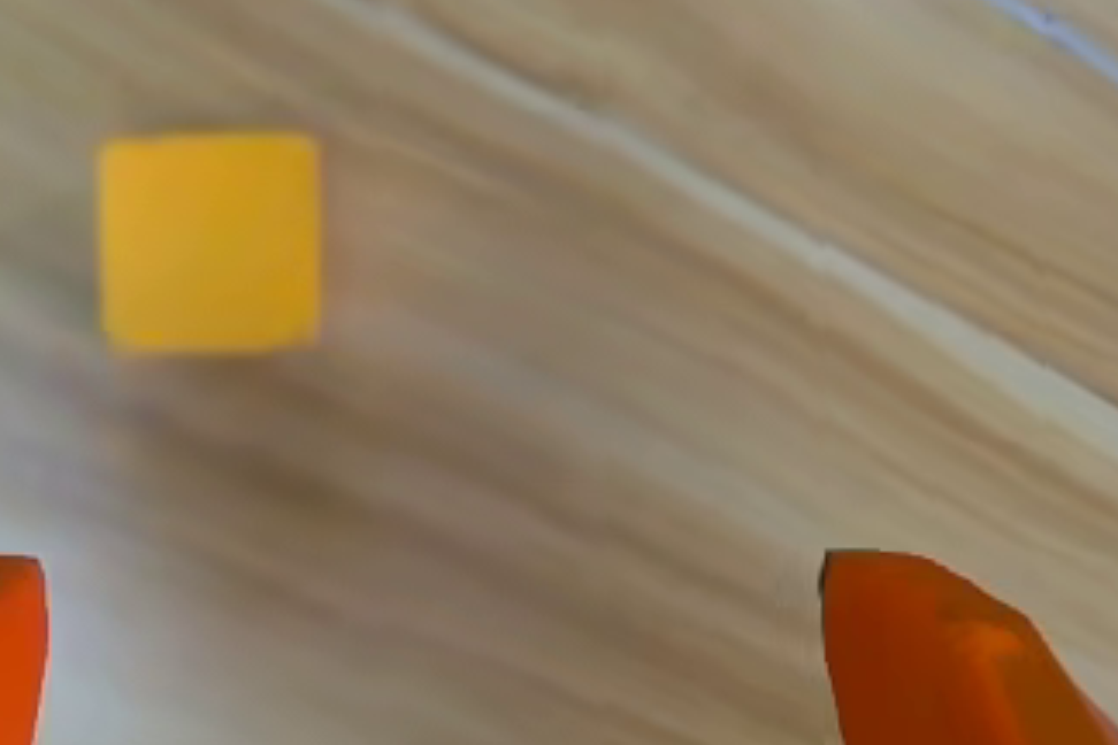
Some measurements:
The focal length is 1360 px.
the yellow cube at (x=212, y=219) aperture needed (cm): 4.5
